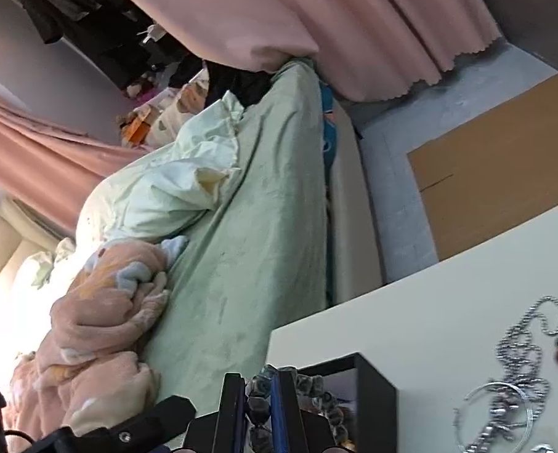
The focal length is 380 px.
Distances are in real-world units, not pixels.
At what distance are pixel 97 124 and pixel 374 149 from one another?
5.404ft

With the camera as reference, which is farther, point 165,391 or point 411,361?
point 165,391

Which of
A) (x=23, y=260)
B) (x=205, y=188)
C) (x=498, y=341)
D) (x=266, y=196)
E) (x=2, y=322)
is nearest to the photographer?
(x=498, y=341)

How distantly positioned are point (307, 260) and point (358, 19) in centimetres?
120.0

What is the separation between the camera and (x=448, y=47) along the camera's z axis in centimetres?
134.6

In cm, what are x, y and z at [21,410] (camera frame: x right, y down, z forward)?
(-53.8, 36.4, 58.8)

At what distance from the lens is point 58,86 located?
2.006 meters

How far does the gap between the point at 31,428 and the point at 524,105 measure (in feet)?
5.238

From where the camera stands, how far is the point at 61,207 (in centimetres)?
207.4

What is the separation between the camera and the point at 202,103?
1712 millimetres

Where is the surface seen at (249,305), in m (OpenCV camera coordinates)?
(-0.037, 0.099, 0.471)

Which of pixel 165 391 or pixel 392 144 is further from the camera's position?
pixel 392 144

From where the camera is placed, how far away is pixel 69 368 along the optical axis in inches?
21.93

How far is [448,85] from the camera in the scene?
143.3 cm

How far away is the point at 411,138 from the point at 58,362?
4.366 ft

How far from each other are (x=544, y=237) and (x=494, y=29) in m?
1.488

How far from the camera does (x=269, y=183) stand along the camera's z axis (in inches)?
27.92

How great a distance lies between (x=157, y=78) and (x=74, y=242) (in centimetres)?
124.0

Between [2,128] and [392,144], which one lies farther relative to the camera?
[2,128]

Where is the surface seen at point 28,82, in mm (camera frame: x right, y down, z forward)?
(-1473, -950, 1821)

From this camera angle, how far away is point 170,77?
6.830 ft

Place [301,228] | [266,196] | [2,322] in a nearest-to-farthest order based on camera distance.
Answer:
[301,228], [266,196], [2,322]

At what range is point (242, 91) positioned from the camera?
4.411ft
